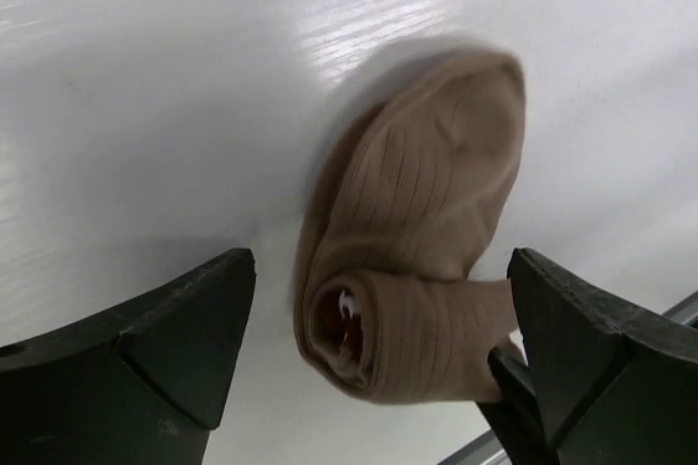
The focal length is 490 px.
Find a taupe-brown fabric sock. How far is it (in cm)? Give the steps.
Position in the image: (412, 189)
Edge pixels: (401, 401), (414, 83)
Size in the image = √((414 - 401)² + (401 - 83)²) = 318 px
Physical size ≈ 10.5 cm
Depth = focal length · physical size / size in the image = 490 · 10.5 / 318 = 16.2 cm
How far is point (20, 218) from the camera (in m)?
0.12
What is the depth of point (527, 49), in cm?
17.2
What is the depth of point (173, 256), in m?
0.14
